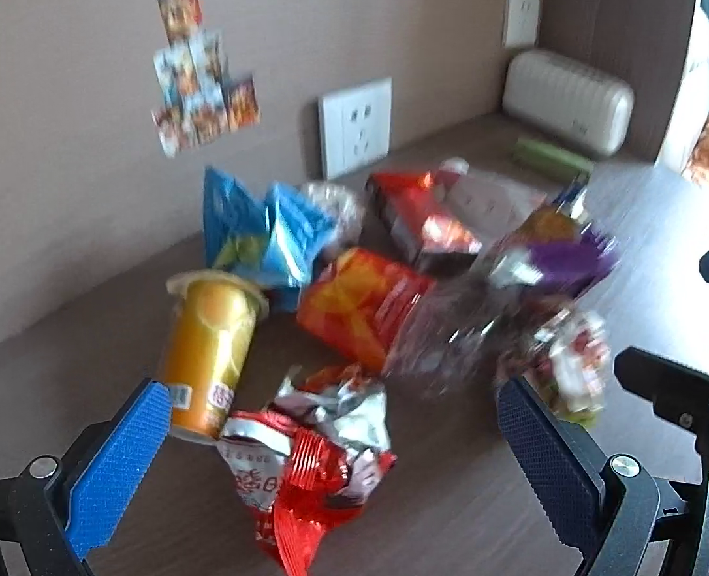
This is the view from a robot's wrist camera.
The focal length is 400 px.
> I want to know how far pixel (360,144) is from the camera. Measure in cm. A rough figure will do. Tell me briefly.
Looking through the camera, pixel (360,144) is about 38 centimeters away.
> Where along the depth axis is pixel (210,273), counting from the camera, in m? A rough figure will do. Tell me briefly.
Pixel (210,273) lies at roughly 0.22 meters from the camera.
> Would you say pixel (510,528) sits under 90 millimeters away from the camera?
No
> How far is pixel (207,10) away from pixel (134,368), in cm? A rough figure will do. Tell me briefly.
The segment joining pixel (207,10) and pixel (134,368) has a length of 25 centimeters.
